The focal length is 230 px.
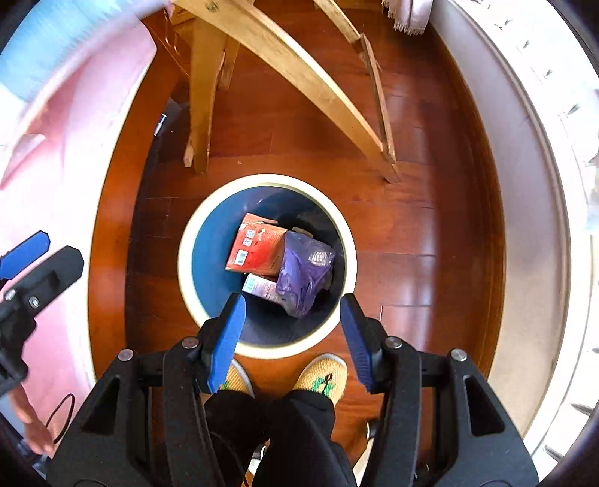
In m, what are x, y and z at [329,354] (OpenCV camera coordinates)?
(0.084, 0.271, 0.474)

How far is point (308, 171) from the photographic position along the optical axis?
1.818ft

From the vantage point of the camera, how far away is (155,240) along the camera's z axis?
587mm

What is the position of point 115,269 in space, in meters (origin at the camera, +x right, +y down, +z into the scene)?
(-0.409, 0.077, 0.409)

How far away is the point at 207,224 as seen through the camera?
315mm

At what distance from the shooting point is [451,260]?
0.483 m

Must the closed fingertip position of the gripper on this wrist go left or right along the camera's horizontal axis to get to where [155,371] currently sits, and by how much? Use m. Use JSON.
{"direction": "left", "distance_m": 0.051}

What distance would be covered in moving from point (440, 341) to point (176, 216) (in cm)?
78.9

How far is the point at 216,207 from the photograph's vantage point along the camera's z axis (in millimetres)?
305

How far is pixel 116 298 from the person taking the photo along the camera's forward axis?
1.353ft

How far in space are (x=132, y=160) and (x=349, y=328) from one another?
1.837ft

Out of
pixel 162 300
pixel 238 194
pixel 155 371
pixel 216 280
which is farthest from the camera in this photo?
pixel 162 300

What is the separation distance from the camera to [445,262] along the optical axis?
1.591ft

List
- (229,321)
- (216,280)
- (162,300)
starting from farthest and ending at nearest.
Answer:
1. (162,300)
2. (216,280)
3. (229,321)

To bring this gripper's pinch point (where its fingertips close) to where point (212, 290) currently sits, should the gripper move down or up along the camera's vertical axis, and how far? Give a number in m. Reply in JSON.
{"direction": "down", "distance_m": 0.052}

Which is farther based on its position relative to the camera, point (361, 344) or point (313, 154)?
point (313, 154)

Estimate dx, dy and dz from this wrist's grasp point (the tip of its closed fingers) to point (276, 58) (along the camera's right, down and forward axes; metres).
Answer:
(-0.018, -0.221, 0.057)

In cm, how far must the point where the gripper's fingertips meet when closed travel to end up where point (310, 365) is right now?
42.0

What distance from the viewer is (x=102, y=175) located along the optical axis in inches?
12.95

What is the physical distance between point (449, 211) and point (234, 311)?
1.965 feet

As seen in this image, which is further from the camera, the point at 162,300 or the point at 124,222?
the point at 162,300

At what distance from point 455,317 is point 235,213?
58.0 cm

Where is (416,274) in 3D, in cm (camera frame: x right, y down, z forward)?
(29.5, 9.2, 49.1)

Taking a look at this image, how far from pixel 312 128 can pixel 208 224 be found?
1.341 feet

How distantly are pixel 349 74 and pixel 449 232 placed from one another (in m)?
0.564

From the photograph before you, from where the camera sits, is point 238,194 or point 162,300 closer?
point 238,194

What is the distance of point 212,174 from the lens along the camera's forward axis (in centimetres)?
58.7
